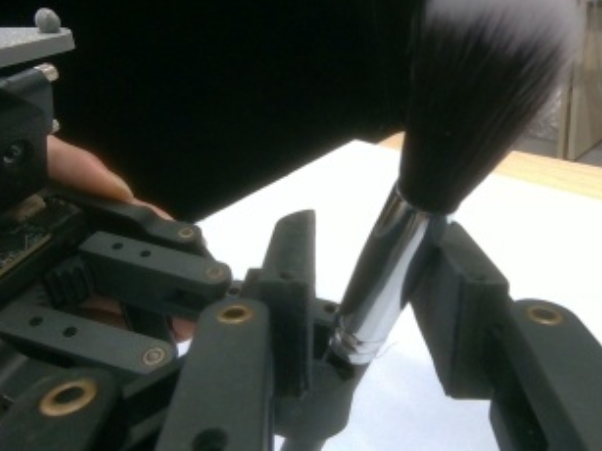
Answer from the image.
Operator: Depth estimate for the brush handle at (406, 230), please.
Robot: approx. 7.6 cm
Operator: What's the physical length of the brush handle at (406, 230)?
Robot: approx. 3.2 cm
